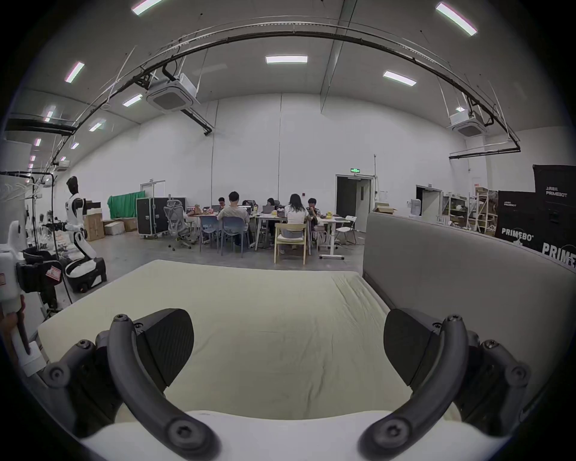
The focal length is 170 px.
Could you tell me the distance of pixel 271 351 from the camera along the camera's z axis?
562mm

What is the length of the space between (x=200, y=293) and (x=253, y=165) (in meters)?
5.671

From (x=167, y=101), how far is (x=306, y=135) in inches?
184.35

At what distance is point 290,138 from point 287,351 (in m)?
6.382

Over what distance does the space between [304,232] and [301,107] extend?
17.496 ft

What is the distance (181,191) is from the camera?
19.819 ft

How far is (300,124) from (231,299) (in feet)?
21.019

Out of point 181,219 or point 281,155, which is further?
point 281,155

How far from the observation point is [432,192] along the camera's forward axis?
6275 millimetres

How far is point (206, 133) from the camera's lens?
553.7cm

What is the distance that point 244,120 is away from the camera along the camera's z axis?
555.1 cm

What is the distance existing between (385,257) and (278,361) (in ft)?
2.731

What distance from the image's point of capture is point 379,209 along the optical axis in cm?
557.6

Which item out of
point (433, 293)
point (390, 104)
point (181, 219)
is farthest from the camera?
point (390, 104)

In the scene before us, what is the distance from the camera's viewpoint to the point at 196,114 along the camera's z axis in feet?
13.738

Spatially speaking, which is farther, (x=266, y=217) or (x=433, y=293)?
(x=266, y=217)

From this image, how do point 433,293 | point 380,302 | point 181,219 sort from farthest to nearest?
point 181,219 → point 380,302 → point 433,293

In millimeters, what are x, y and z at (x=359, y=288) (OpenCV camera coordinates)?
(487, 395, 1059)

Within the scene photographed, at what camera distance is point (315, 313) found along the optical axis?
818 millimetres

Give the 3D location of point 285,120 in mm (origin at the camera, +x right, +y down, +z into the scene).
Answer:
(-87, -4107, 5546)

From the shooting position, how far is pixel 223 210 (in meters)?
3.012

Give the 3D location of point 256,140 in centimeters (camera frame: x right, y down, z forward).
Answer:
(-115.9, -334.1, 568.7)

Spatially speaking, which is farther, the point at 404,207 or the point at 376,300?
the point at 404,207
